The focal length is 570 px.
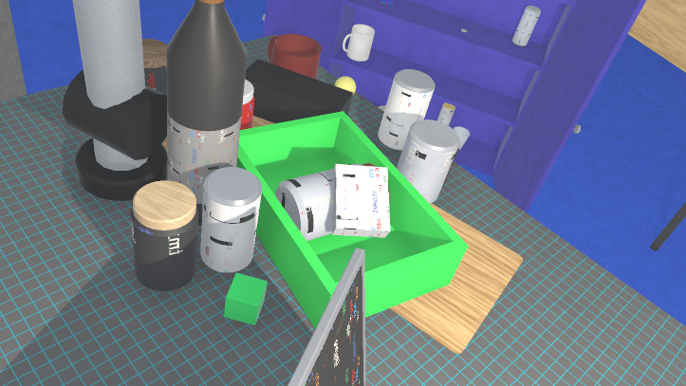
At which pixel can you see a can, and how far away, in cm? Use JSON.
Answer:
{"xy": [405, 106], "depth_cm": 91.0}

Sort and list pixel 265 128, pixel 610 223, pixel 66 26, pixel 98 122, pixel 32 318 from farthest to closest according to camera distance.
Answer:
pixel 66 26, pixel 610 223, pixel 265 128, pixel 98 122, pixel 32 318

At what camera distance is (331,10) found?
6.928 feet

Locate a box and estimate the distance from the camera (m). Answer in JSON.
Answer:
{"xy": [292, 94], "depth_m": 0.919}

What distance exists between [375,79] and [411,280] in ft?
6.173

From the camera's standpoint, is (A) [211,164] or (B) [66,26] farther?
(B) [66,26]

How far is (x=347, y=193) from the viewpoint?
2.345 feet

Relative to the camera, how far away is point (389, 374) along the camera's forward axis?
0.646 m

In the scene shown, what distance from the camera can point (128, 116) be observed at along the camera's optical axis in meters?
0.678

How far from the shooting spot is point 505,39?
212.5cm

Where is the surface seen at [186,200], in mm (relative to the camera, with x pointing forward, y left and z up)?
(618, 171, -8)

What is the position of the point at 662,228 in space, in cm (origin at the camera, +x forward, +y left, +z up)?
(228.6, -124.3, -13.6)

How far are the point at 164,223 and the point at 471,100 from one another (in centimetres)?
181.6

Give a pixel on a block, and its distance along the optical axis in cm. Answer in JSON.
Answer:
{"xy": [245, 299], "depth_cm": 63.6}

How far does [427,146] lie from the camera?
0.800m

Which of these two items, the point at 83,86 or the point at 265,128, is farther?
the point at 265,128

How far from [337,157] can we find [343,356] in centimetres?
47.1

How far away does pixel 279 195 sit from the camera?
74.6 cm

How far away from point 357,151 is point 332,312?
45.2 cm

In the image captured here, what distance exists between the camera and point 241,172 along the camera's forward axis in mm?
665
